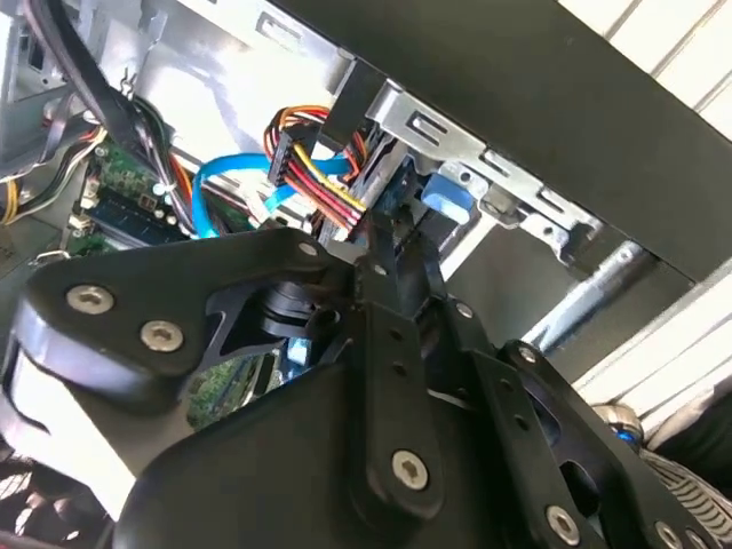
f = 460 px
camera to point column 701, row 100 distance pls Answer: Roughly 28.2 centimetres.
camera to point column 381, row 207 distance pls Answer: Roughly 16.5 centimetres.
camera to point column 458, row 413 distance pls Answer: Roughly 9.2 centimetres.
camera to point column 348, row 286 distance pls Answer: Roughly 11.7 centimetres.
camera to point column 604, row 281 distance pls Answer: Roughly 15.4 centimetres.
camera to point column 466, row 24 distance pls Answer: Roughly 11.0 centimetres.
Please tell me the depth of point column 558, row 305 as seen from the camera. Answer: Roughly 16.3 centimetres.
